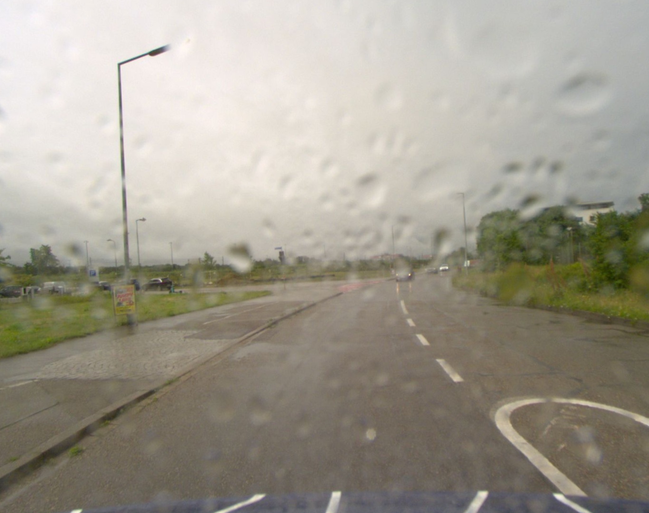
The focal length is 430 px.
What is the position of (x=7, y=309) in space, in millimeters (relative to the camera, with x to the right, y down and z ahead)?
(-18858, 3200, 26381)

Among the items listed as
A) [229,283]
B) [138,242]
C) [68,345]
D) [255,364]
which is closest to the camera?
[255,364]

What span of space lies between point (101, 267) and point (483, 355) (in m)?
43.2

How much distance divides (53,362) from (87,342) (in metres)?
2.51

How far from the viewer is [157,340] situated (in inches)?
438

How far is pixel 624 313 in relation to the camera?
1098 centimetres

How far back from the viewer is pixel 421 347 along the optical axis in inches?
344

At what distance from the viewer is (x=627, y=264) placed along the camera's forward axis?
15.1 metres

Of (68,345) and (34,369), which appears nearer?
(34,369)

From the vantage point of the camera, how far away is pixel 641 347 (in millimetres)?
9846

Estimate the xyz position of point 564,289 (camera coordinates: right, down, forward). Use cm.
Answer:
(844, 116, 1491)

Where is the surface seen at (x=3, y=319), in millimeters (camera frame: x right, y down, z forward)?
(-14629, 2932, 20155)

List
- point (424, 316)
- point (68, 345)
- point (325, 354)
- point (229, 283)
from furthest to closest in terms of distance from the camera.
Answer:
point (229, 283) → point (424, 316) → point (68, 345) → point (325, 354)

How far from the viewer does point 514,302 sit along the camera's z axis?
18.1 meters

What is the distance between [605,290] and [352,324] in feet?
32.2

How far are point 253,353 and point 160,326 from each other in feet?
19.9

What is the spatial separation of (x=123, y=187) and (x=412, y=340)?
10150 mm

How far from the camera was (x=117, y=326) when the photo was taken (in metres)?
13.5

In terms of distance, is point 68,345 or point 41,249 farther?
point 41,249

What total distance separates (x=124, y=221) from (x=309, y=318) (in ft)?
22.2

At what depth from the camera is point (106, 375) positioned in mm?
7274

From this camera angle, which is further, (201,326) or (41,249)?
(41,249)

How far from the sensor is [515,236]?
75.9 metres
